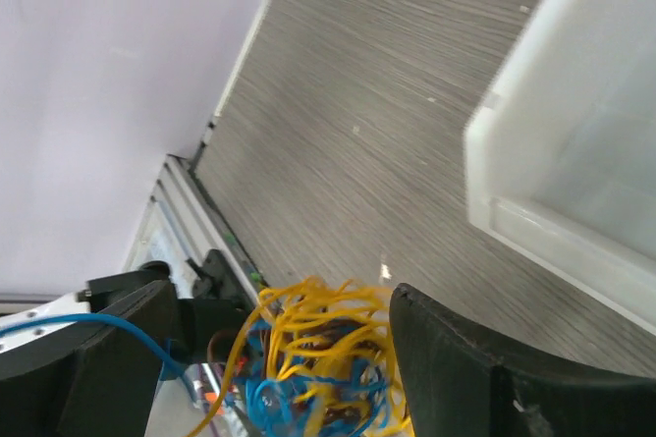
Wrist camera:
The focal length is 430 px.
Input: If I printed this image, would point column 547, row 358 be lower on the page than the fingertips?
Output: Yes.
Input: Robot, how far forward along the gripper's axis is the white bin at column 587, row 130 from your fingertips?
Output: Something like 10 cm.
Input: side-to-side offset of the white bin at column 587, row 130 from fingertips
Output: For the white bin at column 587, row 130: 16 cm to the right.
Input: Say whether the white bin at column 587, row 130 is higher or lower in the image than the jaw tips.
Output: The white bin at column 587, row 130 is higher in the image.
